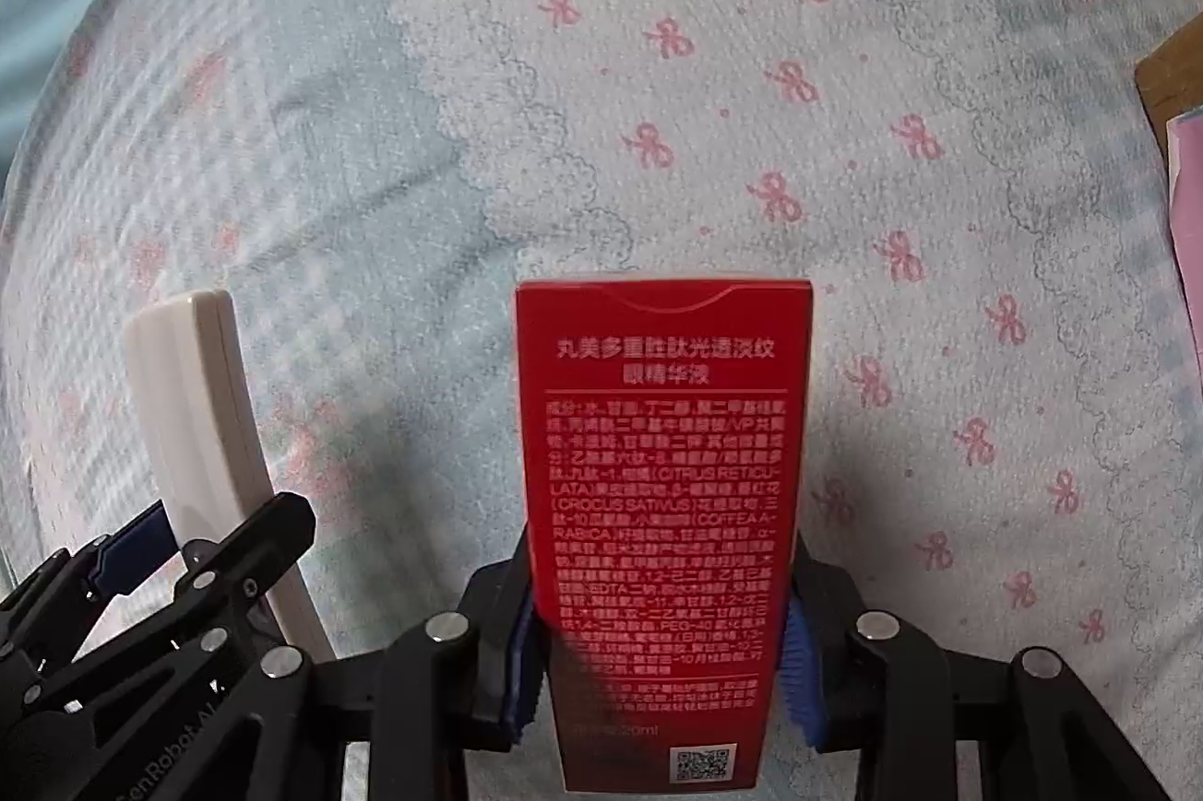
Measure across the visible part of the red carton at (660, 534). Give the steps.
Actual span: about 4.0 cm
Edge pixels: (530, 534), (794, 534)
Span in the image = 794 - 530 = 264 px
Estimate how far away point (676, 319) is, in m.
0.075
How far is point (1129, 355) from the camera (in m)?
0.138
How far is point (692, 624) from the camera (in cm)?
8.5
